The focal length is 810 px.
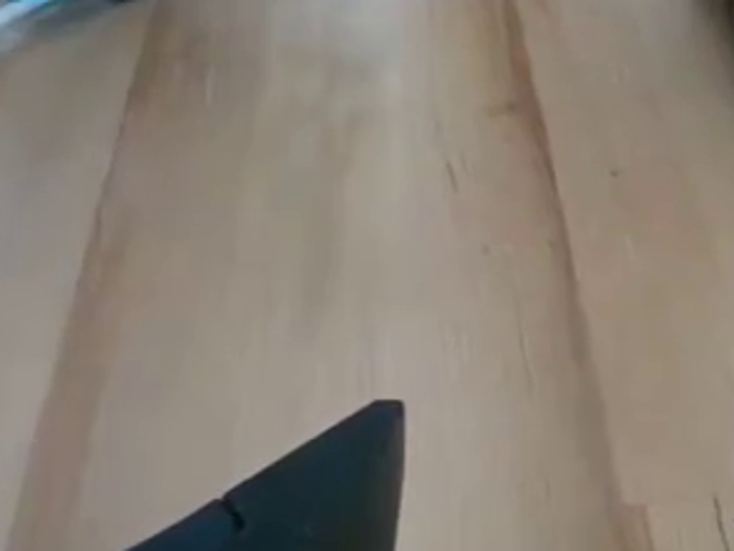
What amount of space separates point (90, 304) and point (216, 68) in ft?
0.336

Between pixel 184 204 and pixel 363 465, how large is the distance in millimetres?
182

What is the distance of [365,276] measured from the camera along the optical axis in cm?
22.7

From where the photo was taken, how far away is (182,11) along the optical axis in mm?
321

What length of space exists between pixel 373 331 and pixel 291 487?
13.5 cm

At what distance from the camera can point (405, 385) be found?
0.664ft

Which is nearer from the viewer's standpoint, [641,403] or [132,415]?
[641,403]

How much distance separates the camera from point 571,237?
223 mm

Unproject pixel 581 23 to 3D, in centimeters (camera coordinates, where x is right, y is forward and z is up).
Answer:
(7.8, 28.5, 9.1)

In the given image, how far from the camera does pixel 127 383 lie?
0.711 ft

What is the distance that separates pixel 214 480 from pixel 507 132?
0.446ft

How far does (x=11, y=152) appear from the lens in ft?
0.923

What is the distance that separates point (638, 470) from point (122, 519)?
118 millimetres

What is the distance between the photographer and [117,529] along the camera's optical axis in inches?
7.55

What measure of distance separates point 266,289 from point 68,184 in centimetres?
8.1

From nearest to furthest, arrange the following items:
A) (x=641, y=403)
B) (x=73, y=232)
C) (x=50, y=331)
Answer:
(x=641, y=403), (x=50, y=331), (x=73, y=232)

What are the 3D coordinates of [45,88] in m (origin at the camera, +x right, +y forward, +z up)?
(-0.108, 0.301, 0.064)

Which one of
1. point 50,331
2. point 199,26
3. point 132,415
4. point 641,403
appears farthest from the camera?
point 199,26

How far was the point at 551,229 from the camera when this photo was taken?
22.6 centimetres

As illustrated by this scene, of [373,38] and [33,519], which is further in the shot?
[373,38]

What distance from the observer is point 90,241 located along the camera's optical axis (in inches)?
9.87

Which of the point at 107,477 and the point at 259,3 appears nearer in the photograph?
the point at 107,477

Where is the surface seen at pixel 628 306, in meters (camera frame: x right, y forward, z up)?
(0.069, 0.206, -0.008)
